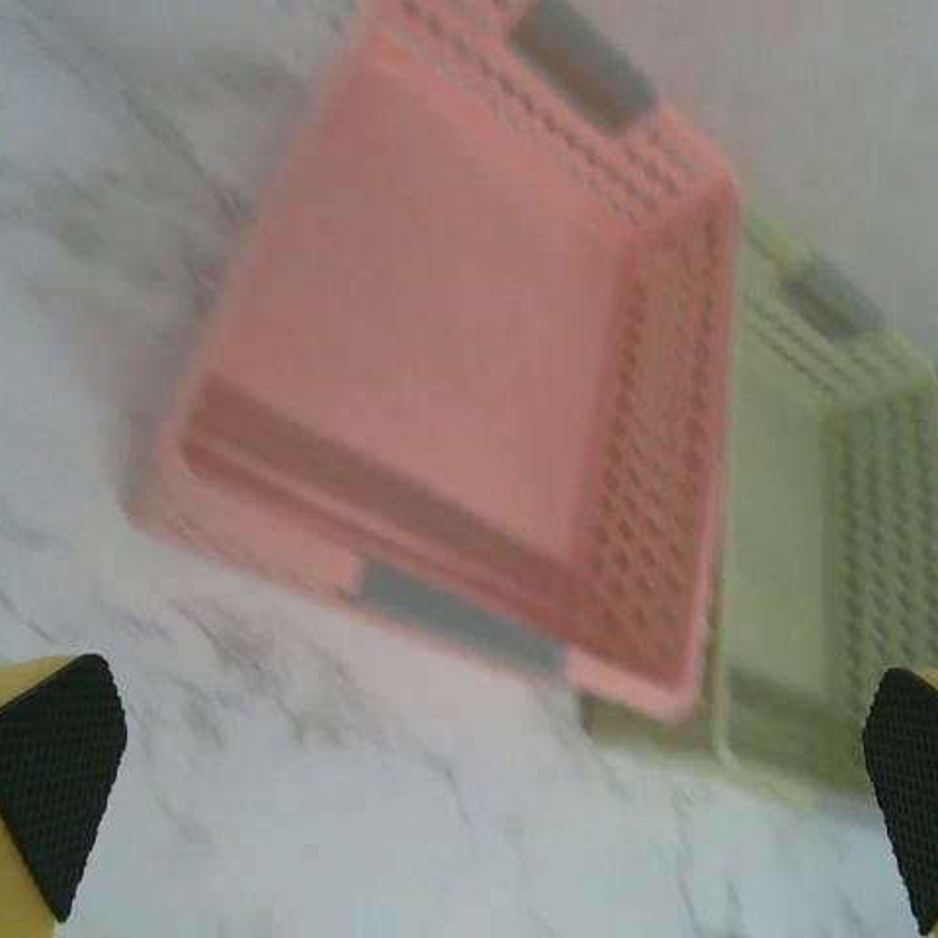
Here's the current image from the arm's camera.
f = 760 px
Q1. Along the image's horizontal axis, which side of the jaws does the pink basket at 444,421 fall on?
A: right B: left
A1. B

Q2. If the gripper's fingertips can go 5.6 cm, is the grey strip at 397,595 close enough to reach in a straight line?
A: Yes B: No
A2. B

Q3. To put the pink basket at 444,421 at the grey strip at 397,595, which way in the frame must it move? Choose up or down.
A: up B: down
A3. B

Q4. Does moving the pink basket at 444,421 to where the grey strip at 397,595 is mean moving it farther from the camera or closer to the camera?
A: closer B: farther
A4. A

